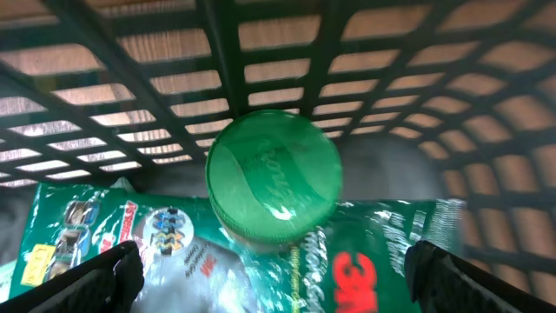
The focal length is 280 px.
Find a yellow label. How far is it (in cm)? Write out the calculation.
Location: (43, 251)
Opposite edges: (29, 285), (45, 245)
Apparent size = sqrt((45 - 29)**2 + (285 - 245)**2) = 43 px
Real size ~ 2.4 cm
Depth = focal length * real size / apparent size = 280 * 2.4 / 43 = 15.6 cm
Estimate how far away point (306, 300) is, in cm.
18.6
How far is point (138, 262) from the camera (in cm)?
9.6
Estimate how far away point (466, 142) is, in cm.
17.8
